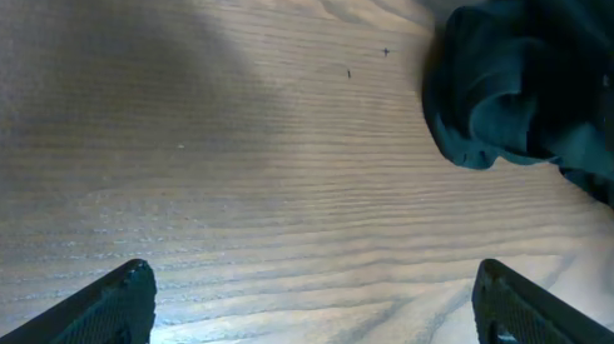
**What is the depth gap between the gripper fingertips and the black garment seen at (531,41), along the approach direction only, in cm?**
About 19.1 cm.

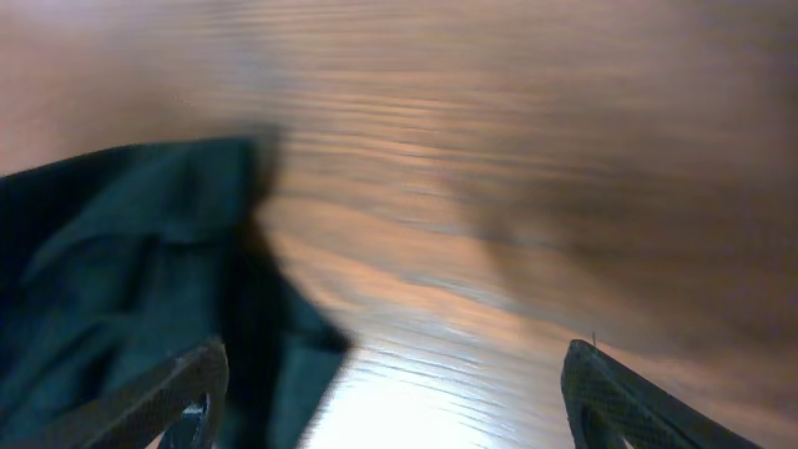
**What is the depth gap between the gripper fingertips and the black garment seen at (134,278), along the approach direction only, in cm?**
About 12.0 cm.

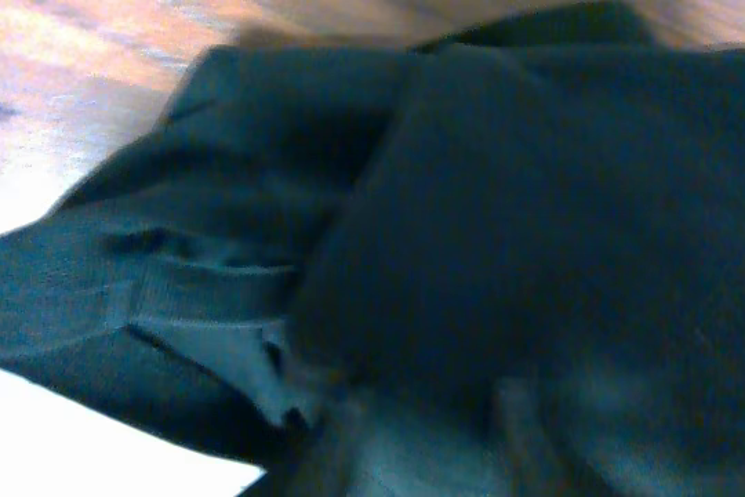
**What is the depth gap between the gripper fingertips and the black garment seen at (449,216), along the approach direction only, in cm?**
About 3.1 cm.

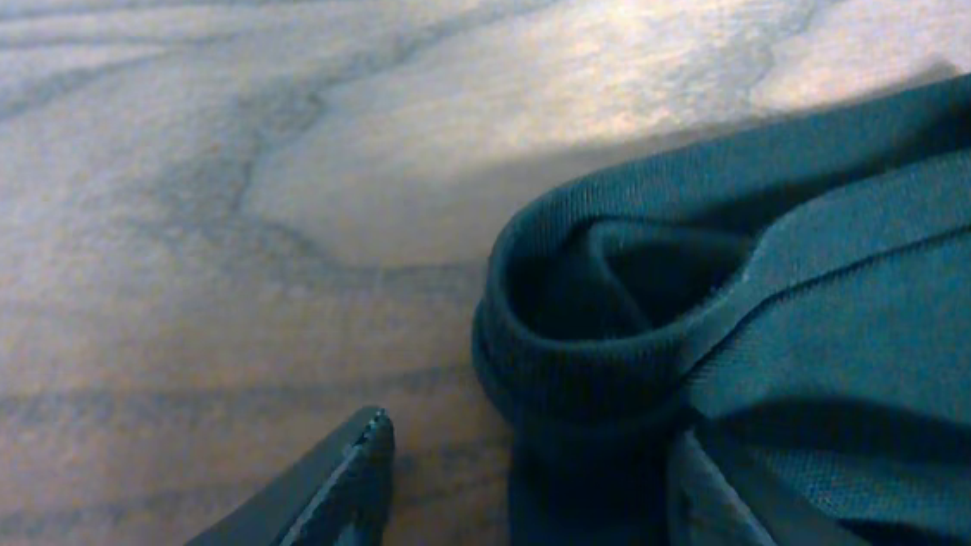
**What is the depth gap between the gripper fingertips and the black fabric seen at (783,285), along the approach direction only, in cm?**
About 1.5 cm.

